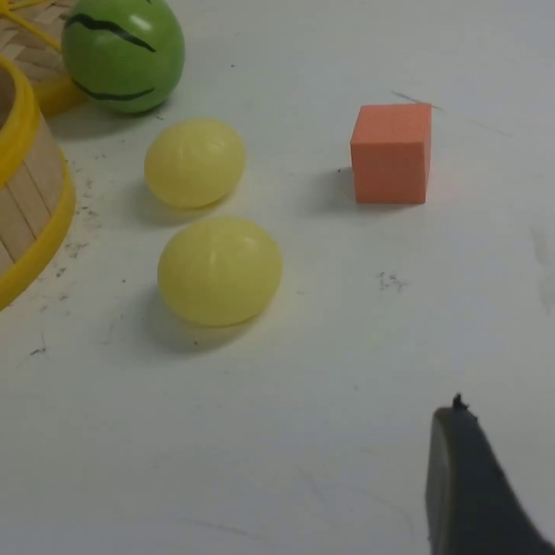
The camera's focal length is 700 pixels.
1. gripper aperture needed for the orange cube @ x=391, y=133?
Around 35 millimetres.
